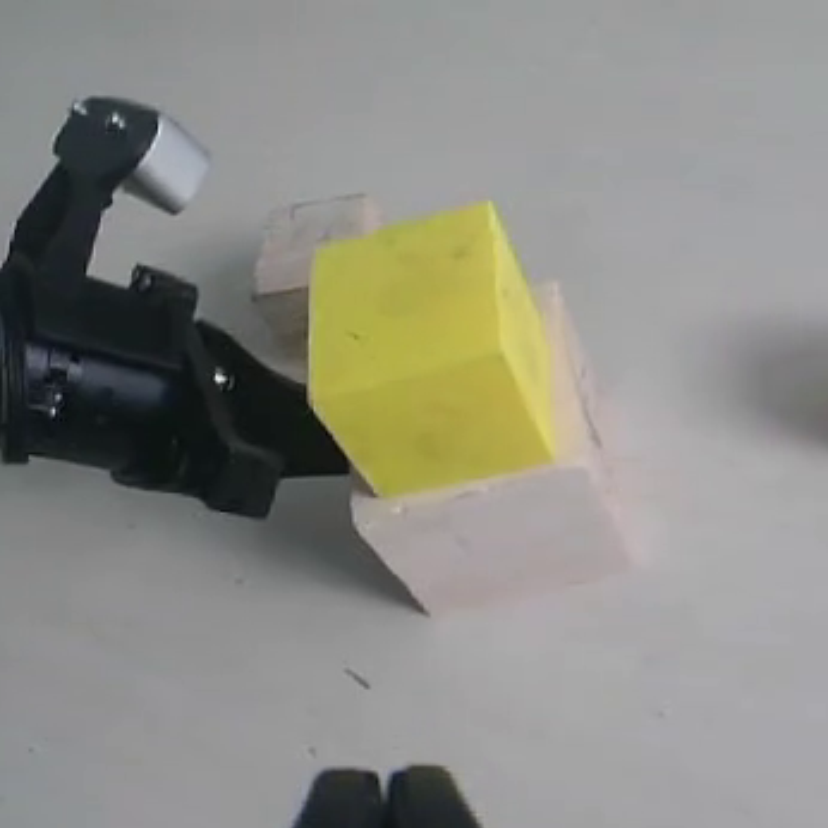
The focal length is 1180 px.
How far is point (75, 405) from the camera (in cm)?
38.6
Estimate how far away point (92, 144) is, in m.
0.384
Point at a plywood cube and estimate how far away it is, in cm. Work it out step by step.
Position in the image: (302, 226)
Endpoints: (266, 319), (338, 198)
Span in the image = √((338 - 266)² + (319 - 198)²) = 141 px
Physical span ≈ 6.2 cm
Depth = focal length · physical span / span in the image = 1180 · 6.2 / 141 = 51.9 cm
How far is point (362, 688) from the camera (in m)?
0.456
